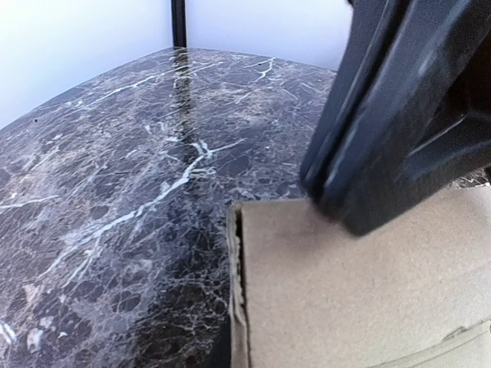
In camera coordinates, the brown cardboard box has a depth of 0.05 m.
